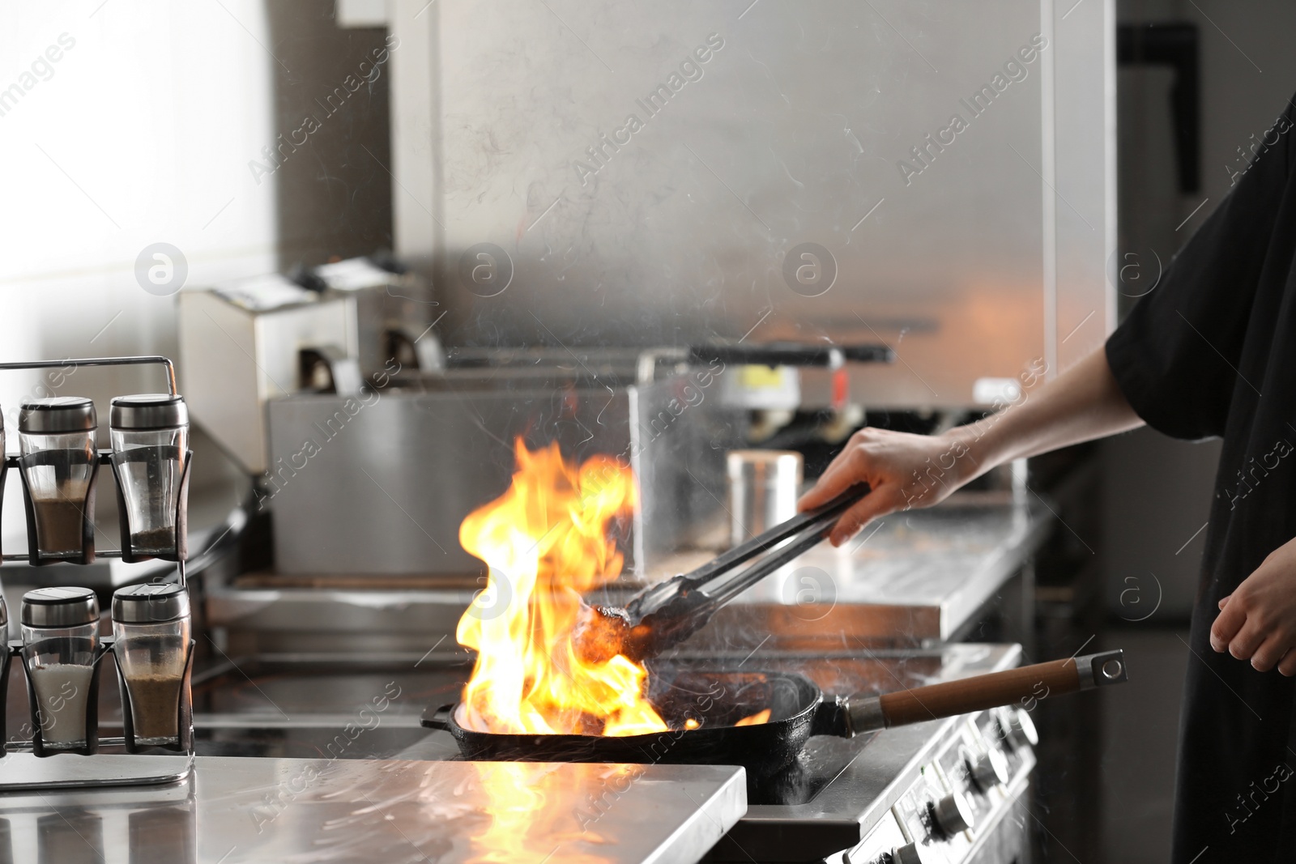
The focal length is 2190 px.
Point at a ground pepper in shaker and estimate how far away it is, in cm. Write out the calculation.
Pixel: (58, 470)
Edges: (56, 397), (62, 557)
Span in pixels = √((62 - 56)² + (557 - 397)²) = 160 px
Actual span ≈ 10.0 cm
Depth = focal length × actual span / span in pixels = 2190 × 10.0 / 160 = 136.9 cm
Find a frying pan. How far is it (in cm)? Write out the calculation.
Pixel: (786, 712)
Edges: (423, 723), (1123, 676)
Span in pixels = √((1123 - 423)² + (723 - 676)²) = 702 px
Actual span ≈ 46.3 cm
Depth = focal length × actual span / span in pixels = 2190 × 46.3 / 702 = 144.4 cm
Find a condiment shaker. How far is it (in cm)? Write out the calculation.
Pixel: (151, 469)
Edges: (148, 394), (153, 556)
Span in pixels = √((153 - 148)² + (556 - 394)²) = 162 px
Actual span ≈ 10.1 cm
Depth = focal length × actual span / span in pixels = 2190 × 10.1 / 162 = 136.5 cm
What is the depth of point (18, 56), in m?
1.81
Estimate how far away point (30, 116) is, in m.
1.83
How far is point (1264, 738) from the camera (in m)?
1.54
